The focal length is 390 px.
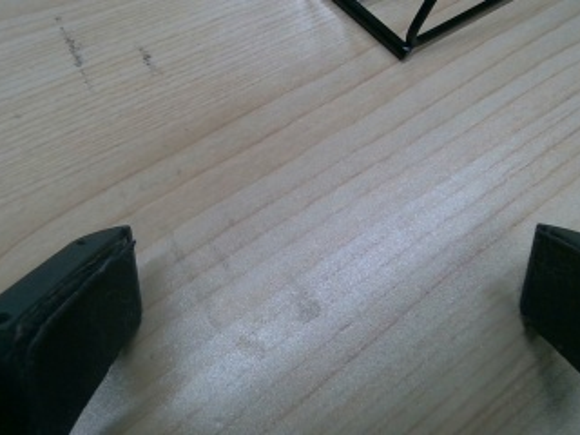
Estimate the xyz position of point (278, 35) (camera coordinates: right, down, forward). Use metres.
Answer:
(-0.004, -0.066, 0.141)

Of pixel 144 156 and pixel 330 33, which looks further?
pixel 330 33

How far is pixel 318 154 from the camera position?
4.66 inches

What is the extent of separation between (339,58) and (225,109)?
0.044 m

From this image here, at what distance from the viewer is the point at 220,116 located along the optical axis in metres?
0.125

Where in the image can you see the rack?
(390,40)

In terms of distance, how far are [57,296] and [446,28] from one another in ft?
0.475

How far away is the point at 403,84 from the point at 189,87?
71 millimetres

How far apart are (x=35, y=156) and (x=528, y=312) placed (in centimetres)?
14.4

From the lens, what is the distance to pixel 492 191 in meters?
0.112

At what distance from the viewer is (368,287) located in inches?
3.96

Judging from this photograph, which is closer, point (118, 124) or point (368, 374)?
point (368, 374)

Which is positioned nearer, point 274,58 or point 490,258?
point 490,258

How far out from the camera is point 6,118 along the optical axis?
126 mm

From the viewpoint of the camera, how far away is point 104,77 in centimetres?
13.3

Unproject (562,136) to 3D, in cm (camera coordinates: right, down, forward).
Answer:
(8.4, -2.5, 12.1)

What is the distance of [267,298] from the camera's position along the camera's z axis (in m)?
0.100

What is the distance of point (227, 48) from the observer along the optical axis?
0.455ft
